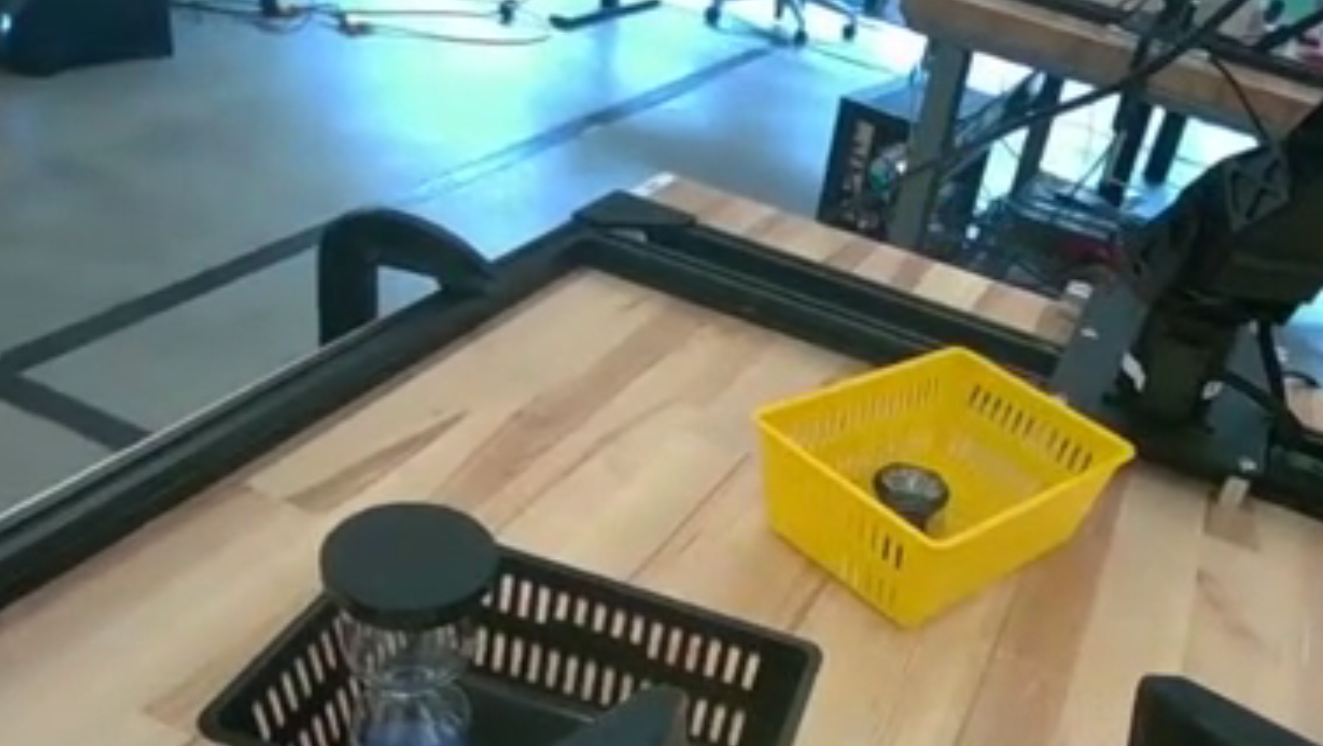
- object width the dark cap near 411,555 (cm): 4.5
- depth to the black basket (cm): 39.4
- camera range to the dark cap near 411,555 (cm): 30.5
